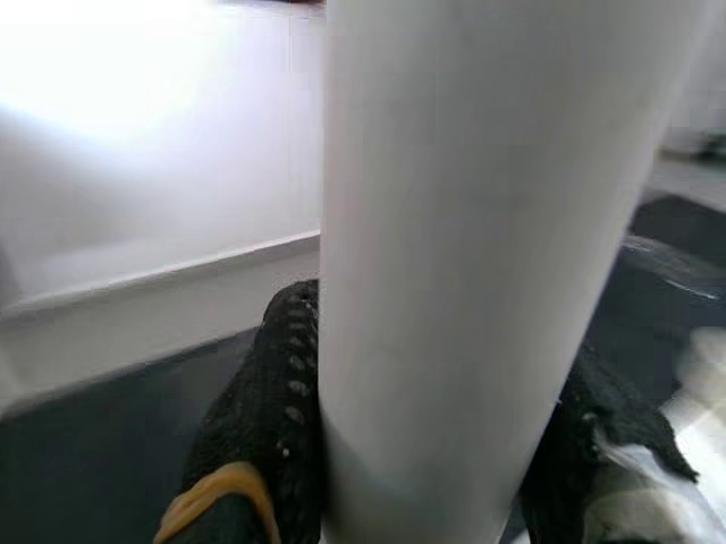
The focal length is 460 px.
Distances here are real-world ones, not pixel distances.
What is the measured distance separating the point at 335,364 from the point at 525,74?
3.8cm

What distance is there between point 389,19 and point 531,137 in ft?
0.061

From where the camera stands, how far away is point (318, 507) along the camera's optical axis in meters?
0.063

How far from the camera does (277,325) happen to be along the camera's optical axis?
0.233 ft

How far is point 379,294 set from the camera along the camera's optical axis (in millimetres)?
52

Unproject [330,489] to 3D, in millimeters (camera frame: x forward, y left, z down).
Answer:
(64, 5, 30)

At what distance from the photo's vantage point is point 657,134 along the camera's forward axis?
0.051m

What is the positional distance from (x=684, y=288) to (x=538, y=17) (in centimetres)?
44.7

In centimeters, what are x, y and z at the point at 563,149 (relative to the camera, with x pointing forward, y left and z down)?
(4.8, -2.0, -1.3)

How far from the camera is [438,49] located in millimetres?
45

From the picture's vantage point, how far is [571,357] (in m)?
0.056

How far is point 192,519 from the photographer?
52 mm

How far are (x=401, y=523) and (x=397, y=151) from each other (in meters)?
0.047

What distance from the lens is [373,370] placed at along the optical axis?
0.176 feet

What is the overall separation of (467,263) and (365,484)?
0.032 meters

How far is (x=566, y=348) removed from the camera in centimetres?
5.4

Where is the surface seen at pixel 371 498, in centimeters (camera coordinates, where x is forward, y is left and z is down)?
(6.0, 0.0, 3.0)
